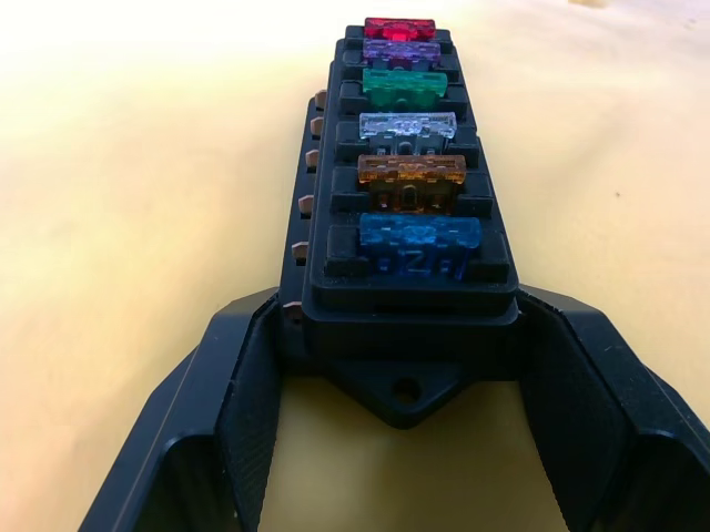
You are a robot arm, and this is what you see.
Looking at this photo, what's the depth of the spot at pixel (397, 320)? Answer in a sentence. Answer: Relative to the camera, the spot at pixel (397, 320) sits at a depth of 77 millimeters.
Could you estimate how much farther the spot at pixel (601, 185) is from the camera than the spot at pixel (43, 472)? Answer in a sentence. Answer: Taking the spot at pixel (43, 472) as the reference, the spot at pixel (601, 185) is farther away by 57 millimeters.
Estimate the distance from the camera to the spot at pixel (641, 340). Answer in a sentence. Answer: From the viewpoint of this photo, the spot at pixel (641, 340) is 98 millimeters away.
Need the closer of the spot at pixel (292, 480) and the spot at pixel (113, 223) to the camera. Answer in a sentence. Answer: The nearer to the camera, of the spot at pixel (292, 480) and the spot at pixel (113, 223), is the spot at pixel (292, 480).
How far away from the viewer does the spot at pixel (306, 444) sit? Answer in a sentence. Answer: Relative to the camera, the spot at pixel (306, 444) sits at a depth of 84 millimeters.
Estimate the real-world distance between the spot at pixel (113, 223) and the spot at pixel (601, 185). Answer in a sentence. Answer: The spot at pixel (113, 223) and the spot at pixel (601, 185) are 144 millimeters apart.
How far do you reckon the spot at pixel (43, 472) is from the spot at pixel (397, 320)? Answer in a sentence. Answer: The straight-line distance between the spot at pixel (43, 472) and the spot at pixel (397, 320) is 69 millimeters.
